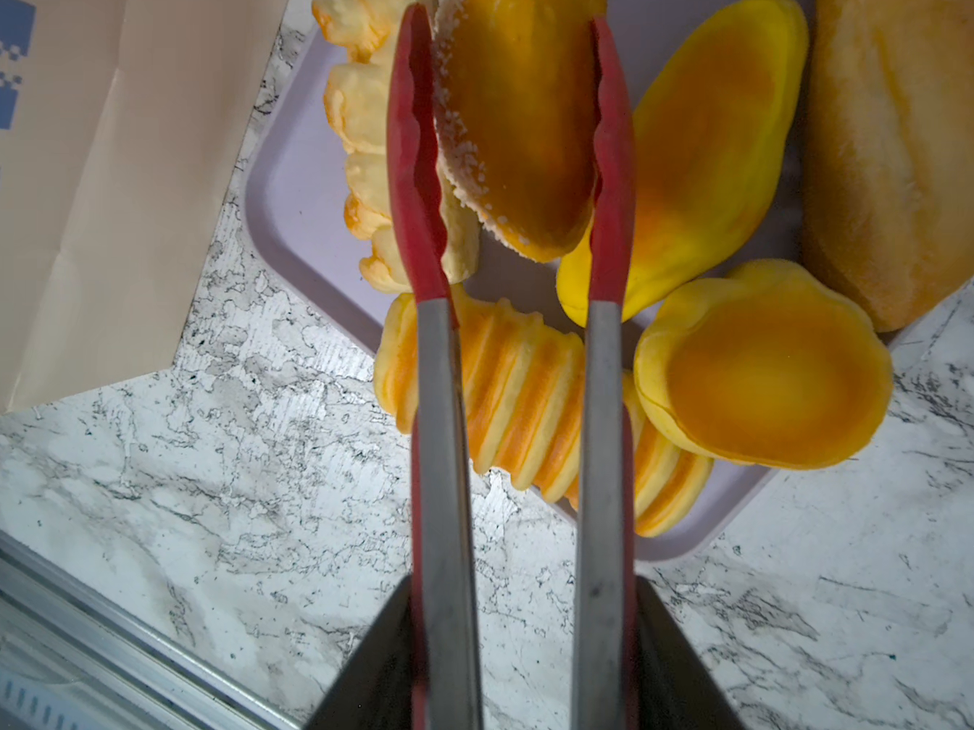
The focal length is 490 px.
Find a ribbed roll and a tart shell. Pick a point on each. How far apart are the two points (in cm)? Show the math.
Ribbed roll: pixel (519, 391), depth: about 18.7 cm
Tart shell: pixel (767, 374), depth: about 16.4 cm
Difference across the image: about 8.5 cm
Depth difference = 18.7 - 16.4 = 2.3 cm
Straight-line distance = sqrt(difference across the image^2 + depth difference^2) = sqrt(8.5^2 + 2.3^2) = 8.8 cm
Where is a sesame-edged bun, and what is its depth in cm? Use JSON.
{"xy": [522, 98], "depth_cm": 11.7}
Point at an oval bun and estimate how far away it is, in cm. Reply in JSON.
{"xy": [709, 134], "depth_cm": 16.3}
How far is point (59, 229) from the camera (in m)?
0.179
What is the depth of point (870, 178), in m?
0.157
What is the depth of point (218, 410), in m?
0.272
